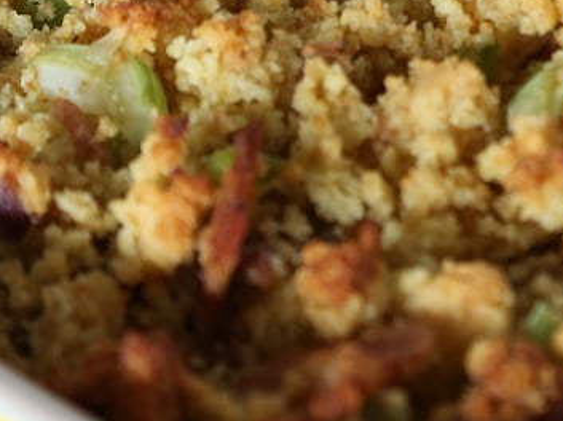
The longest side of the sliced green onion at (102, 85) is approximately 0.022 metres.
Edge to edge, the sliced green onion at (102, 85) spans 0.012 metres.
